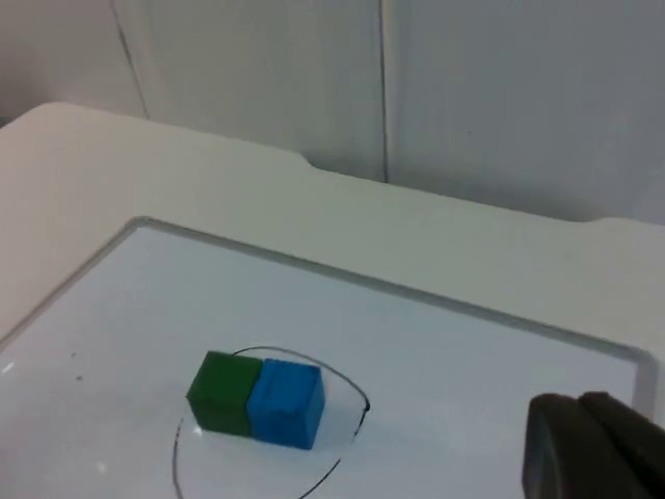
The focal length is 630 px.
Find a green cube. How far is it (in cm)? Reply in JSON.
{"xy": [224, 379], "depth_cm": 51.4}
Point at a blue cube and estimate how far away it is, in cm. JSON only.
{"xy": [287, 399], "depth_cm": 49.5}
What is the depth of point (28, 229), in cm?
78.4
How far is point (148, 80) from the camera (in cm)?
93.4
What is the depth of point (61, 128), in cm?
98.1
